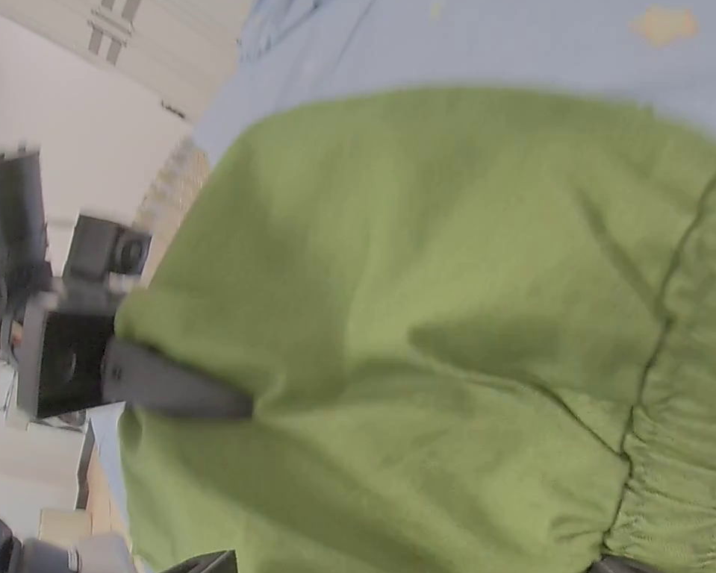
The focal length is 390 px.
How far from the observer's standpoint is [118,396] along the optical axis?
170 mm

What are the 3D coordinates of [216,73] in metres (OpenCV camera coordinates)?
(-0.725, -1.103, 1.881)

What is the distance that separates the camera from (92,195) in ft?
9.53

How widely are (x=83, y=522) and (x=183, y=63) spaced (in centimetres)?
337.1

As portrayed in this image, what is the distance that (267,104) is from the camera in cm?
57.2

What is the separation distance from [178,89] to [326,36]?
198.2 cm

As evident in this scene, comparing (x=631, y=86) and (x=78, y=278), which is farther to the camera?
(x=78, y=278)

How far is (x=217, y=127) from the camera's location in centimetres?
84.8

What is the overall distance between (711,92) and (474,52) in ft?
0.53

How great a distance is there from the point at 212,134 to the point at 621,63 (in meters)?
0.86

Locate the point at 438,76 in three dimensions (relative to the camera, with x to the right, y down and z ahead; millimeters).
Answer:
(52, -149, 259)

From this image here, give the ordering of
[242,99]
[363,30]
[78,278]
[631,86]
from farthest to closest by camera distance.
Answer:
[242,99], [363,30], [78,278], [631,86]

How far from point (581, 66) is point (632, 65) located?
1.08 inches

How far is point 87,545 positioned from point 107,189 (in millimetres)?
3370

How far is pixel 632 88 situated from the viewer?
0.469ft

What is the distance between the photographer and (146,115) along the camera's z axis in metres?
3.04

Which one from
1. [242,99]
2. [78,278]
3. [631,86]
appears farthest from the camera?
[242,99]

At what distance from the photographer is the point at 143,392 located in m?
0.16

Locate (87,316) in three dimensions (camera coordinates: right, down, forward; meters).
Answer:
(-0.136, 0.009, 0.175)

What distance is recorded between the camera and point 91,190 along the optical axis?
2889mm

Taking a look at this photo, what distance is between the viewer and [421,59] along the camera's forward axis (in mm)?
289

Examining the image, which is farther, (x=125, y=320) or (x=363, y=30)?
(x=363, y=30)

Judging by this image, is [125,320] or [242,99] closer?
[125,320]
